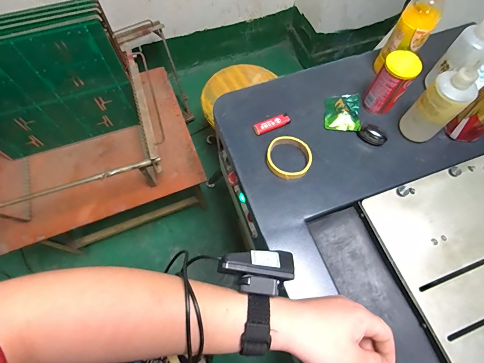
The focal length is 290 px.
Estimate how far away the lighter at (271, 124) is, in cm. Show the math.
Endpoints: (253, 131), (289, 117)
Real size ≈ 8.2 cm
Size in pixels = √((289 - 253)² + (131 - 117)²) = 39 px
Depth = focal length × real size / size in pixels = 290 × 8.2 / 39 = 61.0 cm
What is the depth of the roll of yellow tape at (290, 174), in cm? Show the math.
Endpoints: (265, 157), (312, 157)
Real size ≈ 9.5 cm
Size in pixels = 312 - 265 = 47 px
Depth = focal length × real size / size in pixels = 290 × 9.5 / 47 = 58.6 cm
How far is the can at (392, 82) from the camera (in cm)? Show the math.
Endpoints: (413, 52), (366, 109)
Real size ≈ 15.5 cm
Size in pixels = √((413 - 366)² + (109 - 52)²) = 74 px
Depth = focal length × real size / size in pixels = 290 × 15.5 / 74 = 60.7 cm
